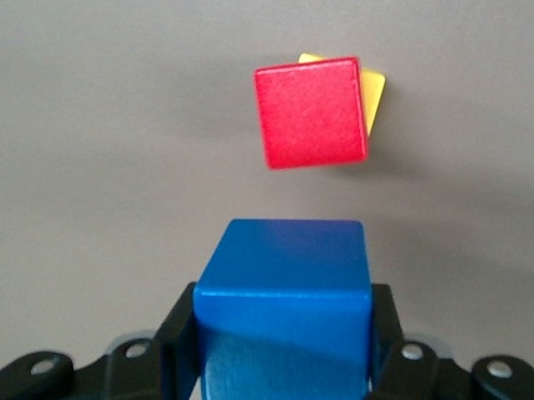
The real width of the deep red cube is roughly 5.0 centimetres.
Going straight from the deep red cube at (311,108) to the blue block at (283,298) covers 11.3 centimetres.
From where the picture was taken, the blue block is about 13.2 centimetres away.
